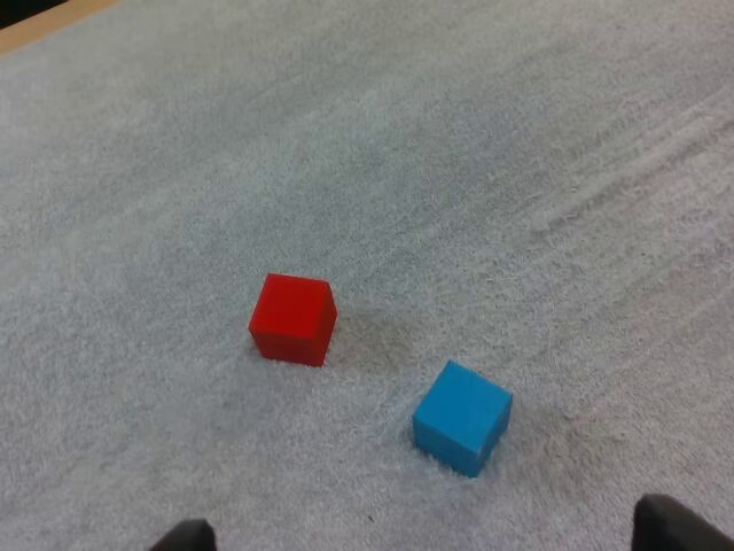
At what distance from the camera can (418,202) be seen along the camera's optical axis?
410 millimetres

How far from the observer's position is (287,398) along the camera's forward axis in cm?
35.1

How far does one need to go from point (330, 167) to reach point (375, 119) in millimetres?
51

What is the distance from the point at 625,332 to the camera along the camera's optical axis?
1.224ft

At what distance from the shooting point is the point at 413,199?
0.410 meters

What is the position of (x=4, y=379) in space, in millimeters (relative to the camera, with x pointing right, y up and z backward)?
(-186, -45, -348)

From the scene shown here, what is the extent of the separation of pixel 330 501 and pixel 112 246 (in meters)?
0.187

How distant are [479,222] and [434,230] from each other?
30 mm

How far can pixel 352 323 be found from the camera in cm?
37.2

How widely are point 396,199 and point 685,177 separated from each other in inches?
7.08

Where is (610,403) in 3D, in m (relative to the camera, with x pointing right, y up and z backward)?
(0.115, -0.058, -0.352)

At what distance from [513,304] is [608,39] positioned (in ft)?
0.781

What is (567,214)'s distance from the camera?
419 millimetres

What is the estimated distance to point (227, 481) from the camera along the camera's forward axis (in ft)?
1.090

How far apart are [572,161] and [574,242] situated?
6.5 centimetres

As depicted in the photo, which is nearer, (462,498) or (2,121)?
(462,498)

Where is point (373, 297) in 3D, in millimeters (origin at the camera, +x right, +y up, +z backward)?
(-4, -5, -379)

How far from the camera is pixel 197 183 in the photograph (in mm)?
415

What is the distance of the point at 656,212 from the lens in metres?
0.418
